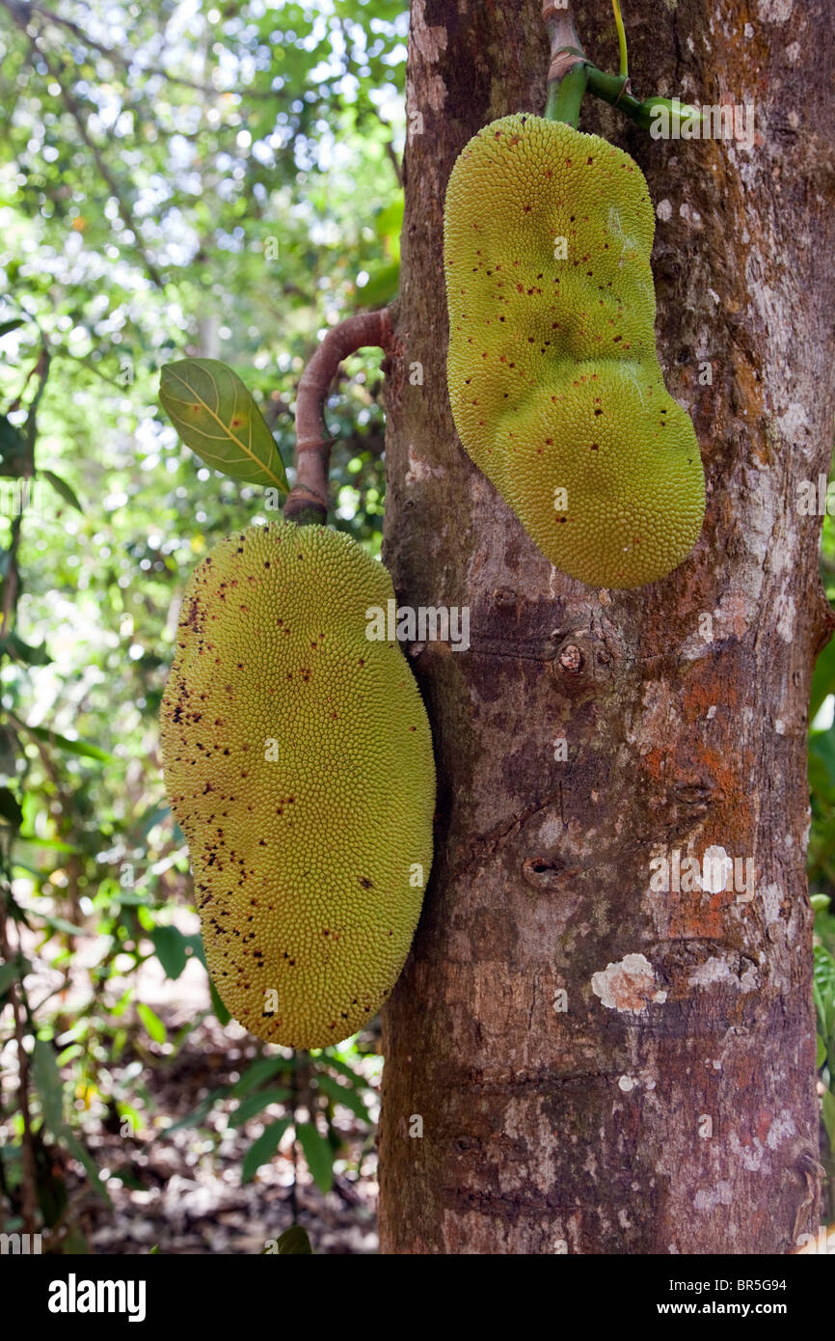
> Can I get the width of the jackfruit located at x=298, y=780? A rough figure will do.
Probably around 19 cm.
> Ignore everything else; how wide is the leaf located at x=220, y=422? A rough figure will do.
Approximately 6 cm.
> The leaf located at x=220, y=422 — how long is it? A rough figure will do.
I'd put the leaf located at x=220, y=422 at 14 cm.
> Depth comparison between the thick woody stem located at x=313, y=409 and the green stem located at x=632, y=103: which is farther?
The thick woody stem, I'd say.
